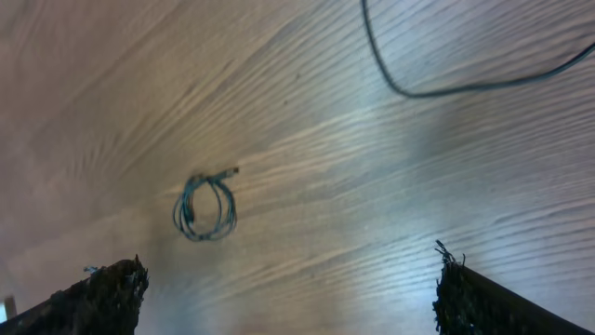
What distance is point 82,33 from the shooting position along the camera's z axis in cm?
46.5

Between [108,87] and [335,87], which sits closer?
[335,87]

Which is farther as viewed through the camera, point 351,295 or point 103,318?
point 351,295

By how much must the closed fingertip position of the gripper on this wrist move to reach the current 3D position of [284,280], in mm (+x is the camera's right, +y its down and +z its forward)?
(-16, 138, 359)

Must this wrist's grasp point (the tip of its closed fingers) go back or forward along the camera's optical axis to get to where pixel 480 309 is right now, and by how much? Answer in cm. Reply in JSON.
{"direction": "back", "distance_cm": 1.9}

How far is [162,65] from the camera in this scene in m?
0.424

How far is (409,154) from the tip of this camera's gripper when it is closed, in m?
0.272

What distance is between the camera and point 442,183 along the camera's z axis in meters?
0.327

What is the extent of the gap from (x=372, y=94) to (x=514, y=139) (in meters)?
0.144

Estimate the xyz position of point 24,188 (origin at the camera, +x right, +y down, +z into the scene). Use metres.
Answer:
(-0.604, 0.050, 0.667)

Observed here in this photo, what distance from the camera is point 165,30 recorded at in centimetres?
40.5

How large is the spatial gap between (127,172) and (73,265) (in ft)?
1.139

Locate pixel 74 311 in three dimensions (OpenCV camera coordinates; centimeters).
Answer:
(-4.8, 3.2, 6.5)

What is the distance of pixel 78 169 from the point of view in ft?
1.869

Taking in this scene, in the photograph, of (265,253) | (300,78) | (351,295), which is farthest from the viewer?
(265,253)

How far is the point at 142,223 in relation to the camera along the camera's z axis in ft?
1.777

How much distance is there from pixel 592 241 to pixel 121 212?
66.6 centimetres

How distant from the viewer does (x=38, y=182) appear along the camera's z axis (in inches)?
25.10

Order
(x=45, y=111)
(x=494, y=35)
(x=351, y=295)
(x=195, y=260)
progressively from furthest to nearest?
(x=45, y=111), (x=195, y=260), (x=351, y=295), (x=494, y=35)

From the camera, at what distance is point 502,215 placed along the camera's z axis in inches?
12.33

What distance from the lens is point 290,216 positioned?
1.362 ft

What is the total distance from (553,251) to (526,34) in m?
0.216

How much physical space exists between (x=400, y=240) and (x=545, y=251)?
14.2cm

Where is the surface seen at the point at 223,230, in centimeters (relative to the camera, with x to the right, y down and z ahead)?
(-11.1, 10.0, 47.0)

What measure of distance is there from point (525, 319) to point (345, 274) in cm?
36.6

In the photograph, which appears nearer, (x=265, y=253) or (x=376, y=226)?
(x=376, y=226)

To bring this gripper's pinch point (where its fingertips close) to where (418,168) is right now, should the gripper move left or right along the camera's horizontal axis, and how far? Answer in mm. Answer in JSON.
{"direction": "right", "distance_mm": 137}
